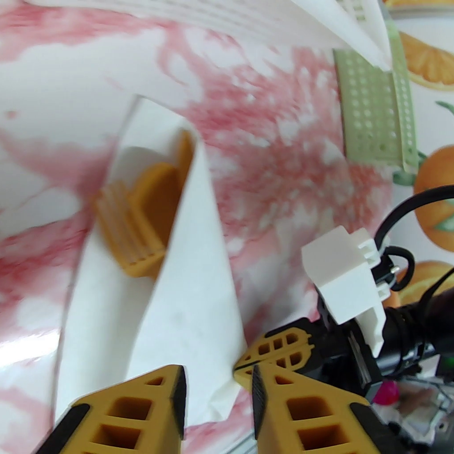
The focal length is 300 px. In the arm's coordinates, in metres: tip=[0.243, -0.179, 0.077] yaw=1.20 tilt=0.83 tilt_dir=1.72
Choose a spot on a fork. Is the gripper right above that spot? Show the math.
Fork: at (127, 234)
Where the gripper would land: (102, 305)
Gap right in the picture ≈ 0.009 m
Gap up in the picture ≈ 0.038 m
Picture right, in the arm's axes = (cos(yaw), sin(yaw)) = (cos(1.20), sin(1.20)) = (0.362, 0.932)
Picture up, in the arm's axes = (-sin(yaw), cos(yaw)) = (-0.932, 0.362)
Move = gap right * picture right + gap up * picture up = 0.009 * (0.362, 0.932) + 0.038 * (-0.932, 0.362) = (-0.032, 0.022) m
Target = tip + move = (0.243, -0.179) + (-0.032, 0.022) = (0.211, -0.157) m
Distance to move = sqrt((-0.032)^2 + 0.022^2) = 0.039 m
Lined up (within 0.02 m)? 0.039 >= 0.02, so no
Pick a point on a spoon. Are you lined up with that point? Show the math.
Spoon: at (162, 186)
Where the gripper would land: (102, 305)
Gap right in the picture ≈ 0.029 m
Gap up in the picture ≈ 0.061 m
Picture right, in the arm's axes = (cos(yaw), sin(yaw)) = (cos(1.20), sin(1.20)) = (0.362, 0.932)
Picture up, in the arm's axes = (-sin(yaw), cos(yaw)) = (-0.932, 0.362)
Move = gap right * picture right + gap up * picture up = 0.029 * (0.362, 0.932) + 0.061 * (-0.932, 0.362) = (-0.046, 0.049) m
Target = tip + move = (0.243, -0.179) + (-0.046, 0.049) = (0.197, -0.130) m
Distance to move = sqrt((-0.046)^2 + 0.049^2) = 0.067 m
Lined up (within 0.02 m)? 0.067 >= 0.02, so no
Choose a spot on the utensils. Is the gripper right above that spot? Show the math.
Utensils: at (141, 212)
Where the gripper would land: (102, 305)
Gap right in the picture ≈ 0.014 m
Gap up in the picture ≈ 0.049 m
Picture right, in the arm's axes = (cos(yaw), sin(yaw)) = (cos(1.20), sin(1.20)) = (0.362, 0.932)
Picture up, in the arm's axes = (-sin(yaw), cos(yaw)) = (-0.932, 0.362)
Move = gap right * picture right + gap up * picture up = 0.014 * (0.362, 0.932) + 0.049 * (-0.932, 0.362) = (-0.041, 0.031) m
Target = tip + move = (0.243, -0.179) + (-0.041, 0.031) = (0.202, -0.148) m
Distance to move = sqrt((-0.041)^2 + 0.031^2) = 0.051 m
Lined up (within 0.02 m)? 0.051 >= 0.02, so no
